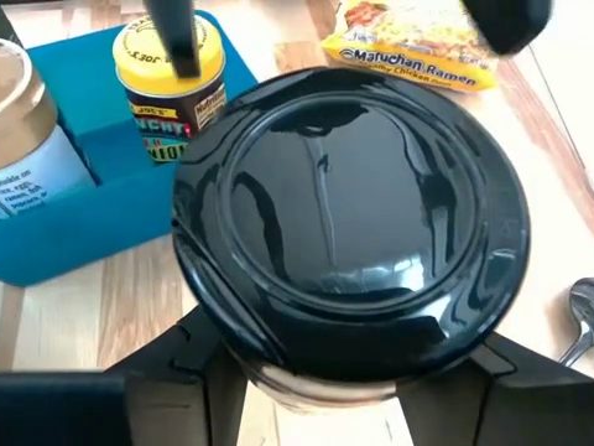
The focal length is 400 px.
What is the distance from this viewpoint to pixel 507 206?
0.048 meters

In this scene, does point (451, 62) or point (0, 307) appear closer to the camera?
point (0, 307)

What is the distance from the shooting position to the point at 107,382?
34 millimetres

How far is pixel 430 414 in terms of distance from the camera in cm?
7.7

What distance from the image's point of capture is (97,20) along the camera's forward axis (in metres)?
0.367

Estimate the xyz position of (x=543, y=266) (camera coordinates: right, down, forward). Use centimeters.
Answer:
(15.2, 2.7, 25.1)

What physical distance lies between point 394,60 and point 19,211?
0.273 metres

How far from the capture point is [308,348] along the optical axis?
0.138 ft

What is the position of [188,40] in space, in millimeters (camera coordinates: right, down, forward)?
(-16, -28, 60)

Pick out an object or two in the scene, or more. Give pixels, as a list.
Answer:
- yellow mustard jar [168, 84]

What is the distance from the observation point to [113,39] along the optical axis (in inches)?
10.14

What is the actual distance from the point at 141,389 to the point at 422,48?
0.321m

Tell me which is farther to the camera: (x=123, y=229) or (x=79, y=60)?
(x=79, y=60)

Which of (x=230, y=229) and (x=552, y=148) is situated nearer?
(x=230, y=229)

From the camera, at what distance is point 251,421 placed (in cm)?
19.7

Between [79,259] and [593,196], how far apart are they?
338mm

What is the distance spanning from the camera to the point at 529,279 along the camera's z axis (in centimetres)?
24.6

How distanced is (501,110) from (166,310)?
0.292 meters
